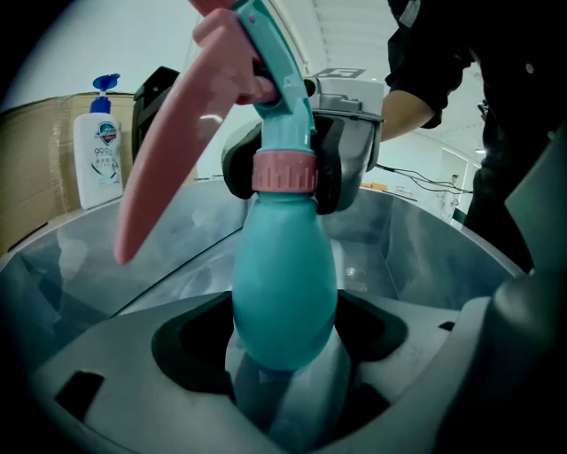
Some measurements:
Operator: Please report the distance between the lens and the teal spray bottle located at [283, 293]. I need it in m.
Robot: 0.054
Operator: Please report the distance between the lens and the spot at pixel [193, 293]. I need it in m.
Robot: 0.164
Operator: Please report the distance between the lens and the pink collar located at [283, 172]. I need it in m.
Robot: 0.049
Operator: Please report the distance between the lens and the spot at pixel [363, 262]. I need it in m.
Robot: 0.232
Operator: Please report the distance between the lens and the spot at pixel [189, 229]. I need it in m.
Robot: 0.213
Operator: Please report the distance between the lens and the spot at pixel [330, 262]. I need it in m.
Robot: 0.062
